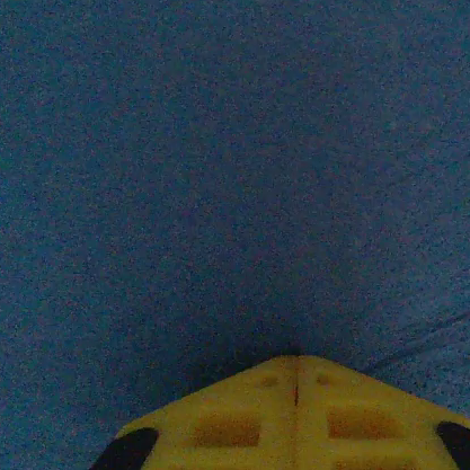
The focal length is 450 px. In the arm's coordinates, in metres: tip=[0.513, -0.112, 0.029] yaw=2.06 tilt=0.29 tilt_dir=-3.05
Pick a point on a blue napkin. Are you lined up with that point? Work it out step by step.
Blue napkin: at (268, 148)
Going straight down, the gripper lands at: (297, 379)
Gap right in the picture ≈ -0.005 m
Gap up in the picture ≈ 0.048 m
Picture right, in the arm's axes = (cos(yaw), sin(yaw)) = (cos(2.06), sin(2.06)) = (-0.470, 0.883)
Picture up, in the arm's axes = (-sin(yaw), cos(yaw)) = (-0.883, -0.470)
Move = gap right × picture right + gap up × picture up = -0.005 × (-0.470, 0.883) + 0.048 × (-0.883, -0.470) = (-0.040, -0.027) m
Target = tip + move = (0.513, -0.112) + (-0.040, -0.027) = (0.473, -0.139) m
Distance to move = √((-0.040)² + (-0.027)²) = 0.048 m
Lined up (within 0.02 m)? 0.048 ≥ 0.02, so no
